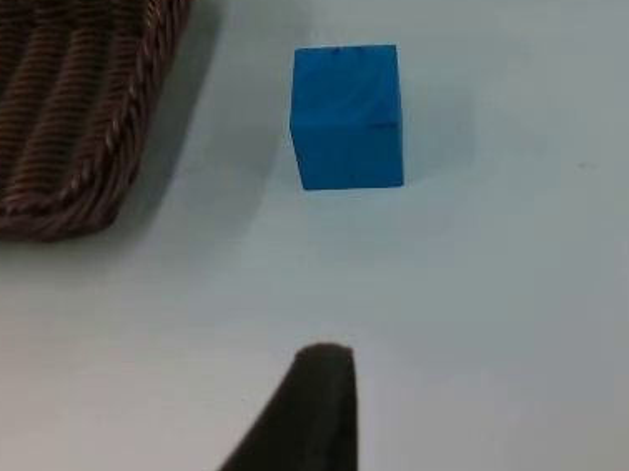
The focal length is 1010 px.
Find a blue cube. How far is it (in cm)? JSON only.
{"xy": [346, 87], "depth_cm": 46.3}
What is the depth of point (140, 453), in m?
0.407
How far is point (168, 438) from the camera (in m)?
0.410
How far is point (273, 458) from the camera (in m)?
0.089
